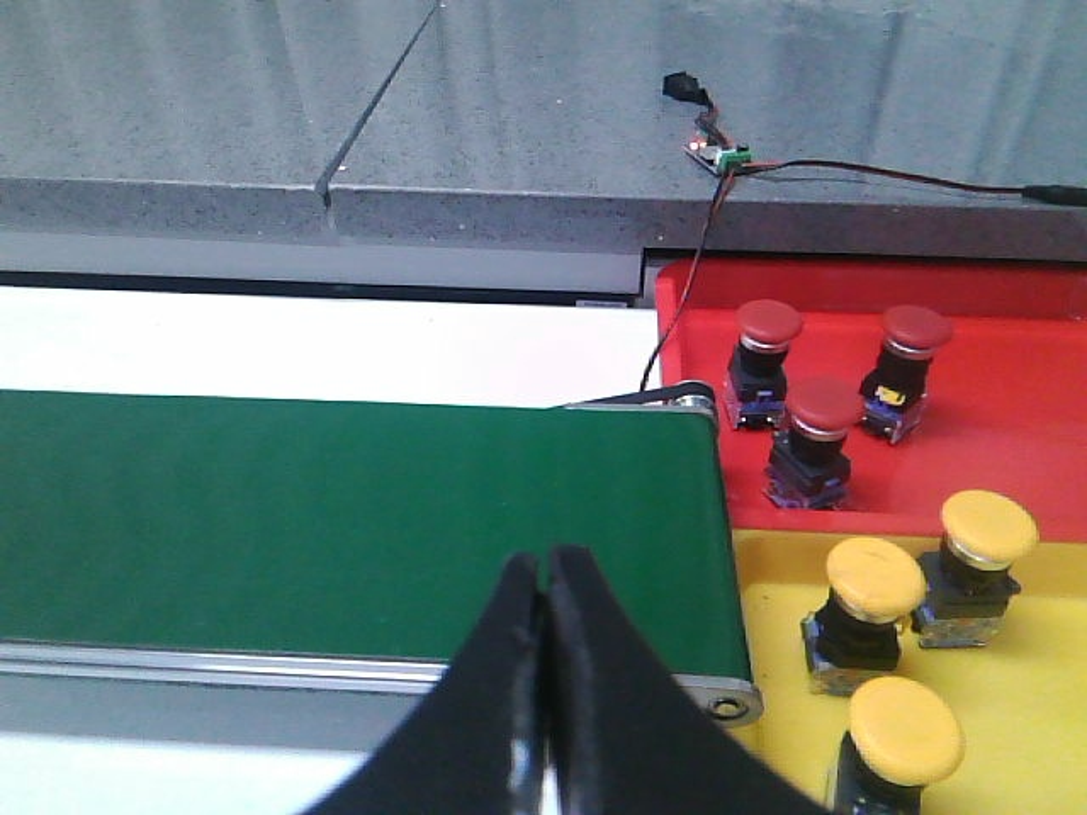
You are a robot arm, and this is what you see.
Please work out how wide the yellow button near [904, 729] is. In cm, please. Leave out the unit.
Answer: 3.6
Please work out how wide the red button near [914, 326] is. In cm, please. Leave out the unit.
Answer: 3.6
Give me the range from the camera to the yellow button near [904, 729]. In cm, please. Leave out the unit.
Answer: 28.9
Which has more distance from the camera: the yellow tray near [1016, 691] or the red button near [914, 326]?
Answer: red button
